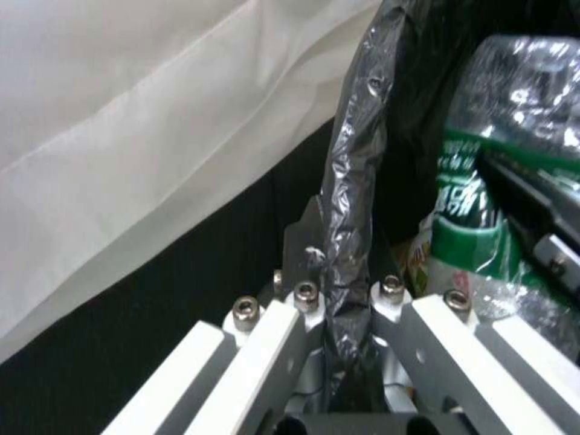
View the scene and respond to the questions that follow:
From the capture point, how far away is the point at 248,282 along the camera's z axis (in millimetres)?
207

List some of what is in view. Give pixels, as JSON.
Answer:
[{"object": "liner", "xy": [347, 199]}]

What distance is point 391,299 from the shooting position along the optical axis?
0.09 meters
